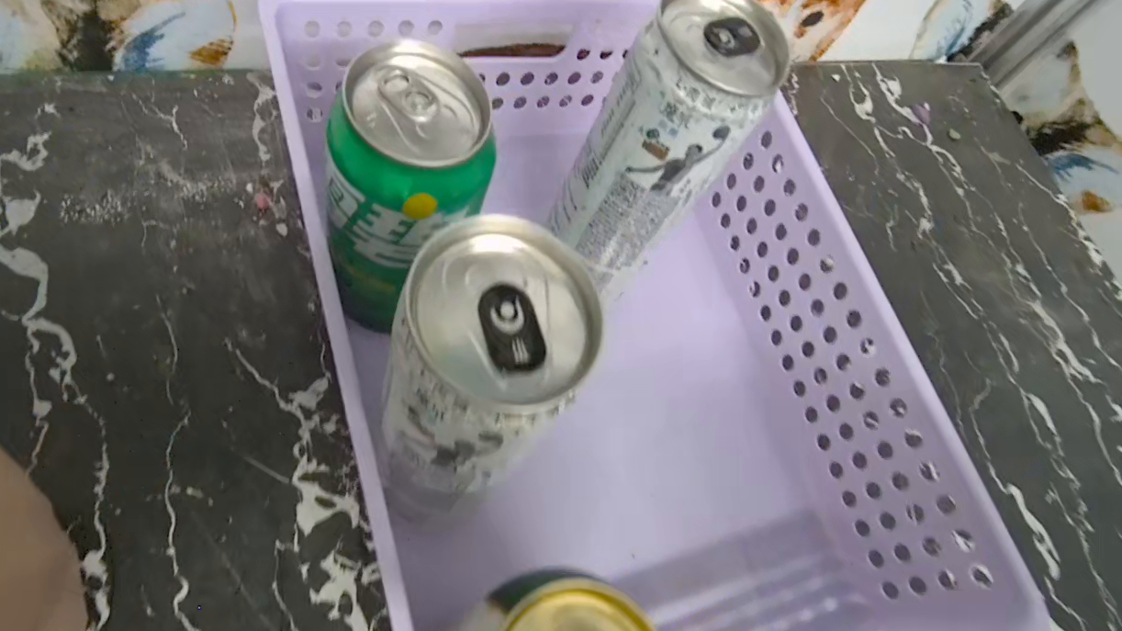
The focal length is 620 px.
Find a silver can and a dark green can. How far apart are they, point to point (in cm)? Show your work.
Silver can: pixel (705, 65), depth ≈ 22.0 cm
Dark green can: pixel (411, 127), depth ≈ 21.9 cm
Offset in the image plane ≈ 10.7 cm
Depth offset = 22.0 - 21.9 = 0.1 cm
Distance = √(offset in the image plane² + depth offset²) = √(10.7² + 0.1²) = 10.7 cm
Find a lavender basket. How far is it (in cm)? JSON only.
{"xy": [755, 475], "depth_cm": 33.4}
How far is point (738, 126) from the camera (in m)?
0.229
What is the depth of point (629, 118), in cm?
24.4
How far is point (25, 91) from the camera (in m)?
0.315
